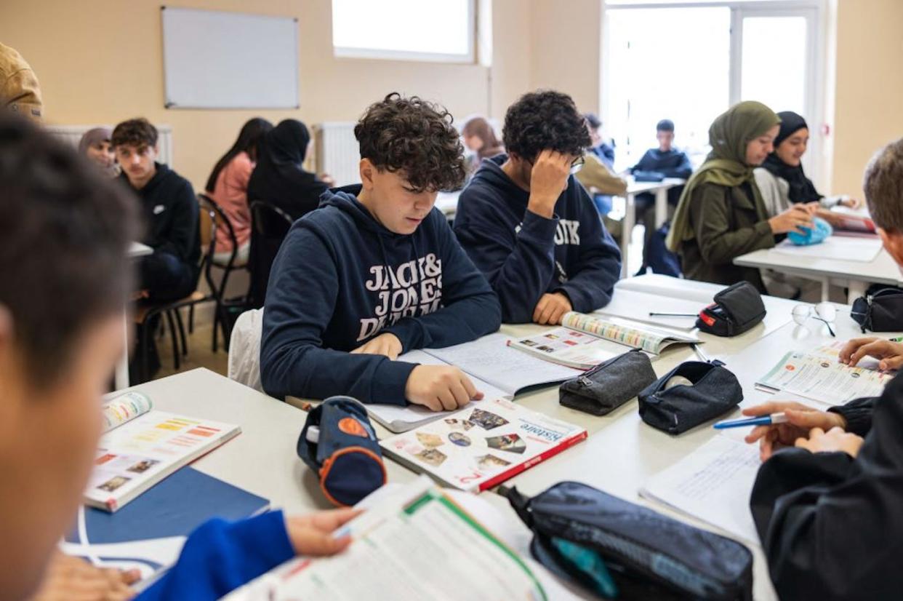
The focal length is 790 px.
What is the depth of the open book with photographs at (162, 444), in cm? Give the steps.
Edge pixels: (104, 431), (240, 431)
Actual size: about 21.2 cm
Size in the image = 240 - 104 = 136 px
Depth = focal length * actual size / size in the image = 790 * 21.2 / 136 = 123.1 cm
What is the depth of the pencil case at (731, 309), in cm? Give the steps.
Edge pixels: (698, 329), (761, 294)
Actual size: about 17.2 cm
Size in the image = sqrt((761 - 698)^2 + (329 - 294)^2) = 72 px
Depth = focal length * actual size / size in the image = 790 * 17.2 / 72 = 188.7 cm
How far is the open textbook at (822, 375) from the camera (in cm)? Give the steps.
Edge pixels: (755, 386), (891, 375)
Actual size: about 26.5 cm
Size in the image = sqrt((891 - 755)^2 + (386 - 375)^2) = 136 px
Depth = focal length * actual size / size in the image = 790 * 26.5 / 136 = 153.9 cm
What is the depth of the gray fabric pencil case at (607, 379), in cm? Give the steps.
Edge pixels: (560, 404), (650, 359)
Actual size: about 18.4 cm
Size in the image = sqrt((650 - 560)^2 + (404 - 359)^2) = 101 px
Depth = focal length * actual size / size in the image = 790 * 18.4 / 101 = 143.9 cm
